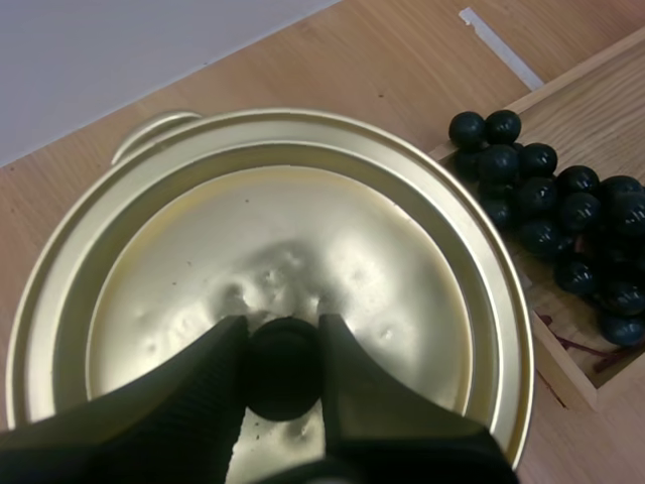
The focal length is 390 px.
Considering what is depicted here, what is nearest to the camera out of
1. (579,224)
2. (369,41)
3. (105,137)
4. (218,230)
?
(218,230)

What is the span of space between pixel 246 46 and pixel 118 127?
107 mm

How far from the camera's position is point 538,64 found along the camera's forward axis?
0.933 feet

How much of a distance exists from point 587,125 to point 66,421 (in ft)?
1.01

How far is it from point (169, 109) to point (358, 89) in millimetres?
131

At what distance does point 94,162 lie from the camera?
0.836 feet

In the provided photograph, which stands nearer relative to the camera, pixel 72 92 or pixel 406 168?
pixel 406 168

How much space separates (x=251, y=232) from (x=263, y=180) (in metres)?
0.02

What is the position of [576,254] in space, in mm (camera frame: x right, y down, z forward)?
(129, 7, 202)

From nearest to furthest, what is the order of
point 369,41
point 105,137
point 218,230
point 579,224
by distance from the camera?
point 218,230 → point 579,224 → point 105,137 → point 369,41

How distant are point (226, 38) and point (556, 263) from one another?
0.26 metres

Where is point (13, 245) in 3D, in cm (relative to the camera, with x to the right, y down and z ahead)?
(-19.3, 0.3, 23.7)

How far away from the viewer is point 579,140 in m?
0.26

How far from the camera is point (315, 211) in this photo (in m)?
0.15

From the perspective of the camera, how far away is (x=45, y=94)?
10.59 inches

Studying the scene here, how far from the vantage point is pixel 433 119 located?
0.27m

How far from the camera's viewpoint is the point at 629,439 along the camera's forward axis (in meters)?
0.21

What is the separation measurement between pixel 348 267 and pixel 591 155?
0.669 ft

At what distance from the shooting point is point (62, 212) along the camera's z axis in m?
0.24

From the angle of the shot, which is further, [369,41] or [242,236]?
[369,41]

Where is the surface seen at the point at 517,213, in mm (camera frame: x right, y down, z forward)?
(100, -15, 207)

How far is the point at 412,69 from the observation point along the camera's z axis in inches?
11.07

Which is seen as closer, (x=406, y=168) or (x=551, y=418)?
(x=406, y=168)
